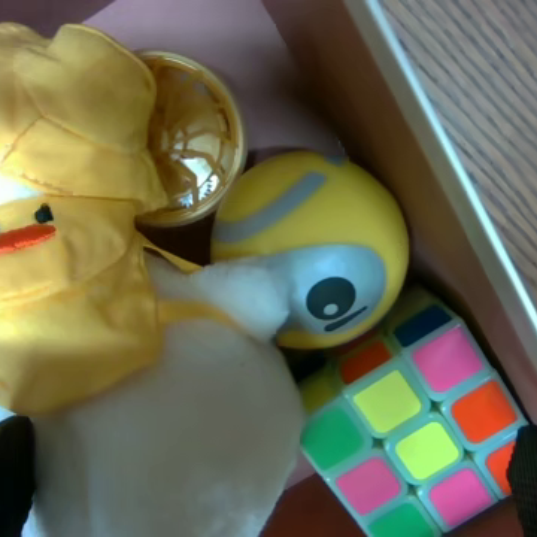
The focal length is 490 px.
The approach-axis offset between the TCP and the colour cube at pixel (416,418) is 2.9 cm.
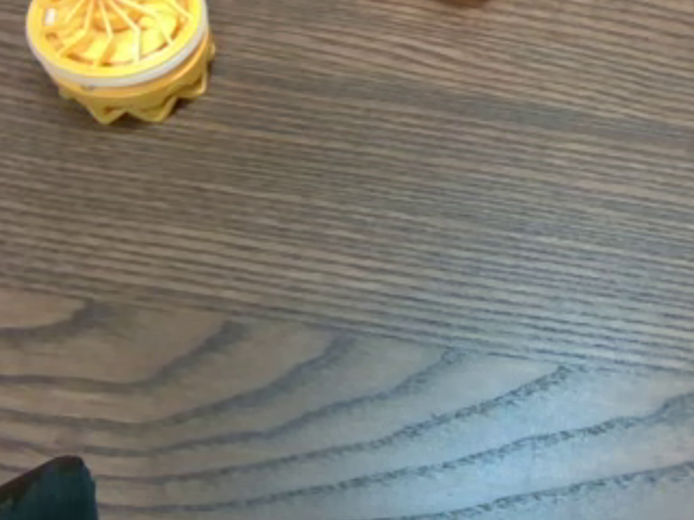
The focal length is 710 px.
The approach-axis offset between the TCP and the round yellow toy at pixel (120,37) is 13.6 cm.
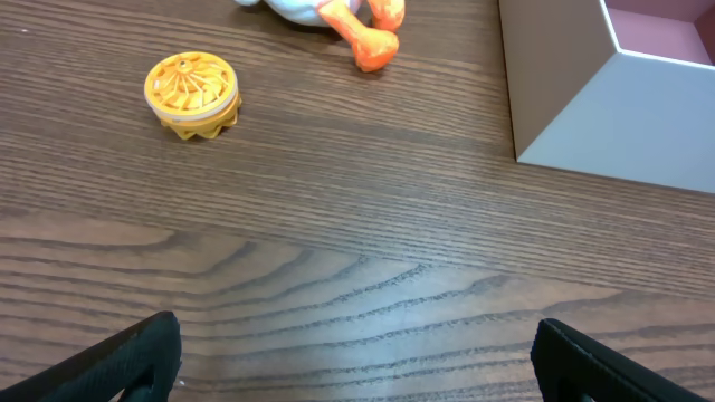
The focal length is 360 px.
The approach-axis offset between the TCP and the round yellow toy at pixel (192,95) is 13.6 cm.
